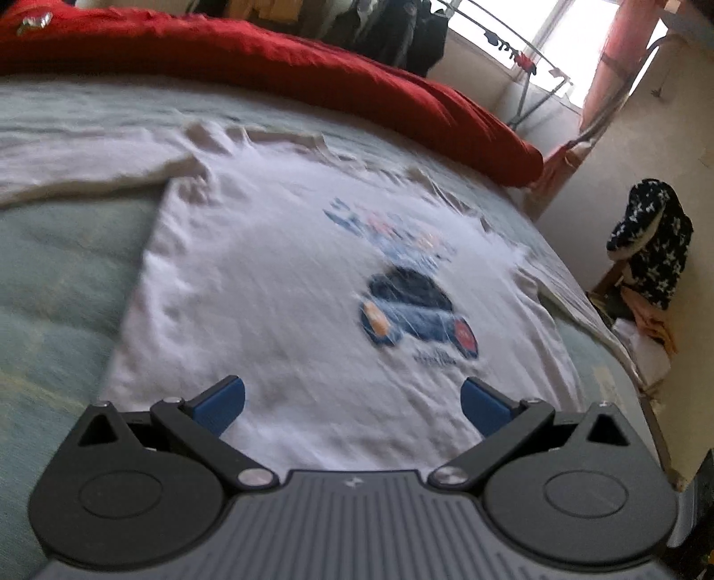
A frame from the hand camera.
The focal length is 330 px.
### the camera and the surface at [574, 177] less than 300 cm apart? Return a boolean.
true

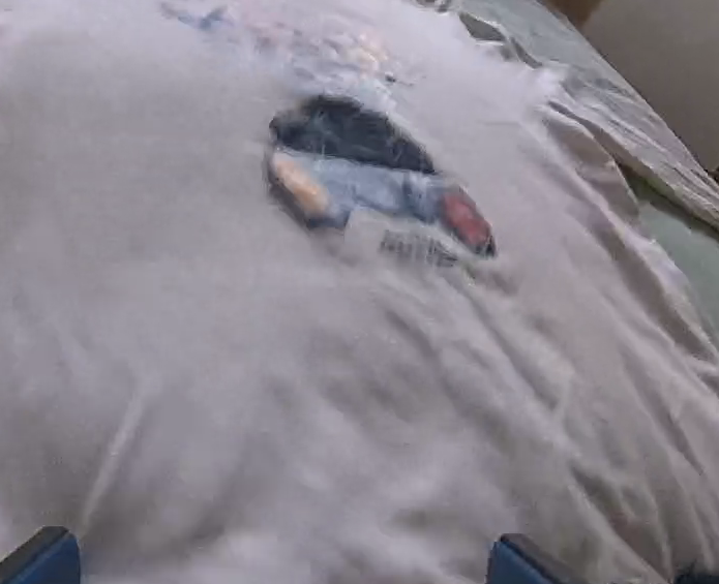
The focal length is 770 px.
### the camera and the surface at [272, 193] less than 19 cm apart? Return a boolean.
false

